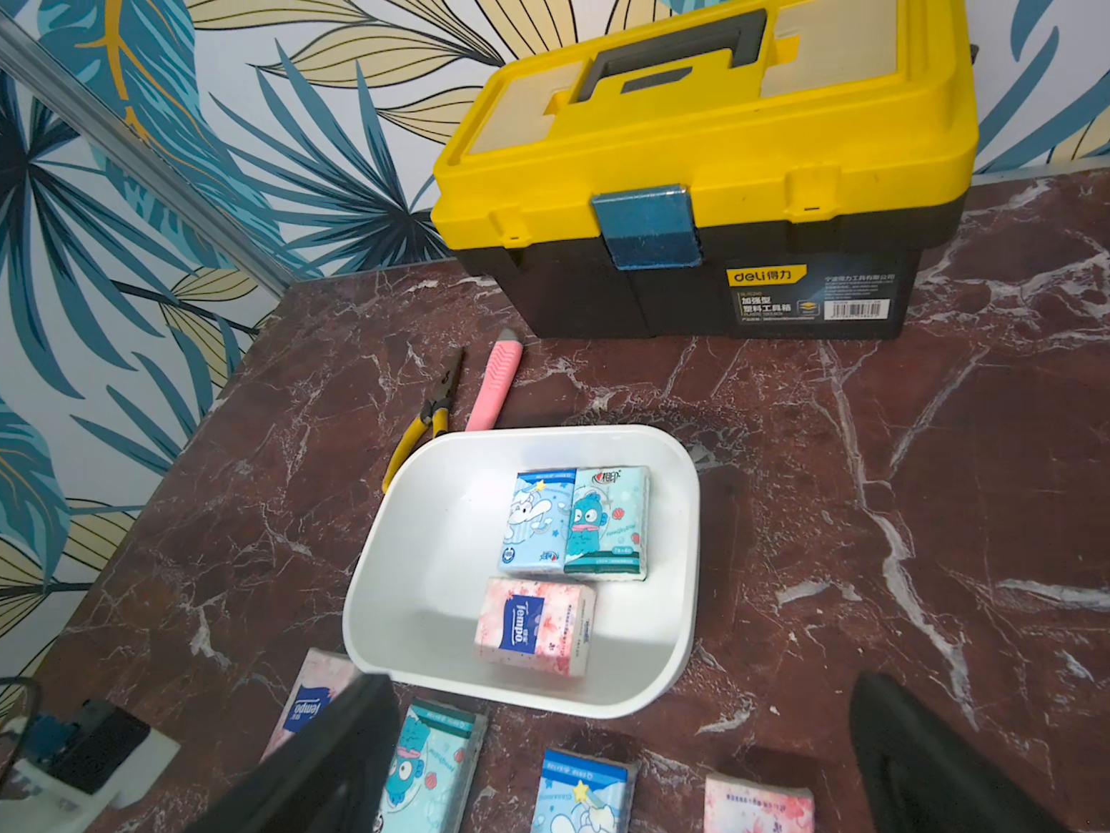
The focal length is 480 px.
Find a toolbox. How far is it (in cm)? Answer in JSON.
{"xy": [710, 171], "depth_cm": 28.7}
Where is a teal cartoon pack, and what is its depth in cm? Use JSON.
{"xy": [605, 546], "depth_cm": 33.0}
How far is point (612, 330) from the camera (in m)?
0.453
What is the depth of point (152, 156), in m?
0.623
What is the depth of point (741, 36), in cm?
31.1
